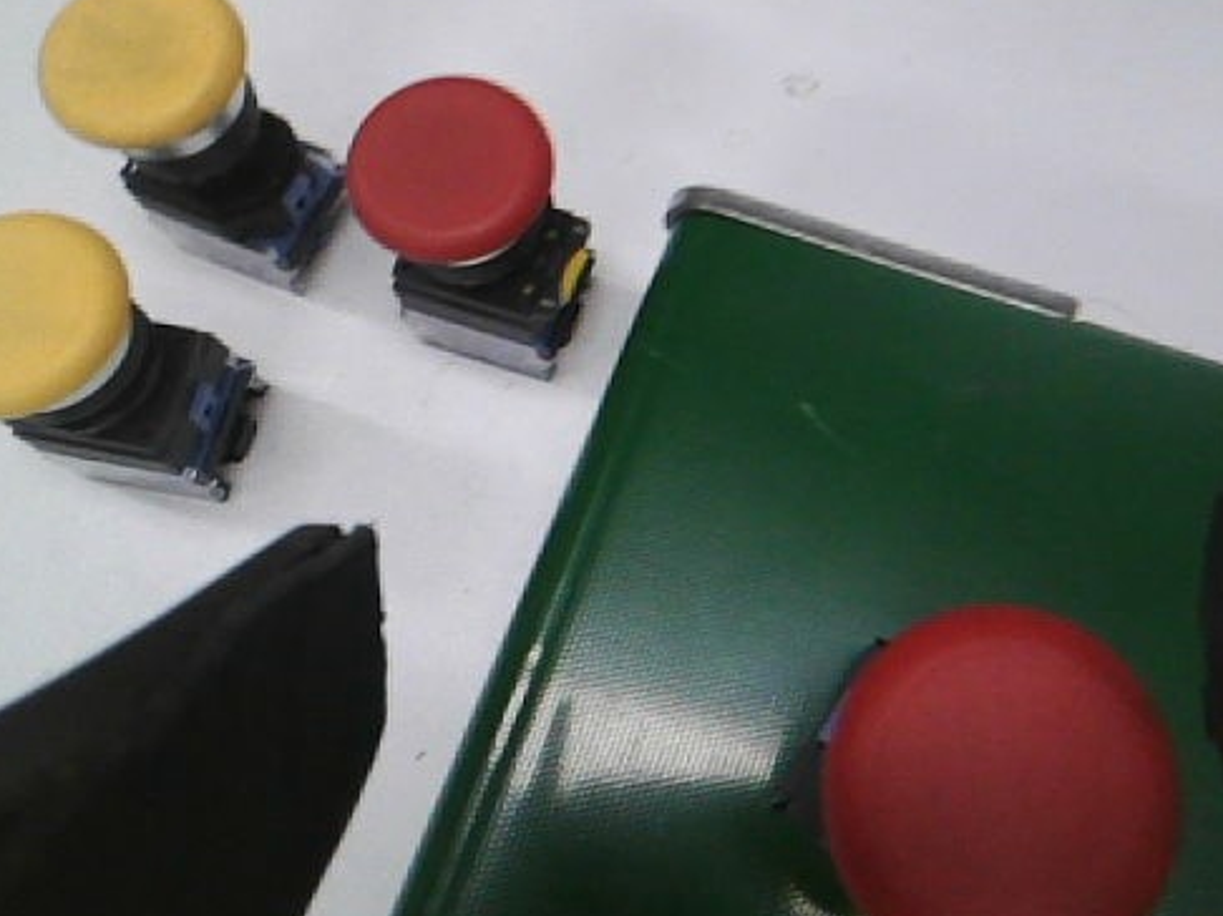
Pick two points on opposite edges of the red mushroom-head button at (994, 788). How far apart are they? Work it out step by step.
Physical size ≈ 3.6 cm
Opposite edges: (821, 788), (1178, 788)
Size in pixels = 1178 − 821 = 357 px
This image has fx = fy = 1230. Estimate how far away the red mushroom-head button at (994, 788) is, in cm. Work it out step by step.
Depth = focal length × physical size / size in pixels = 1230 × 3.6 / 357 = 12.4 cm
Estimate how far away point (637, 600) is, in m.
0.209
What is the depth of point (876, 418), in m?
0.222
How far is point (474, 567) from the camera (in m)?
0.277
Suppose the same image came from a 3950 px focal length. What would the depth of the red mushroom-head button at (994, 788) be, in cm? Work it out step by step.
Depth = focal length × physical size / size in pixels = 3950 × 3.6 / 357 = 39.8 cm
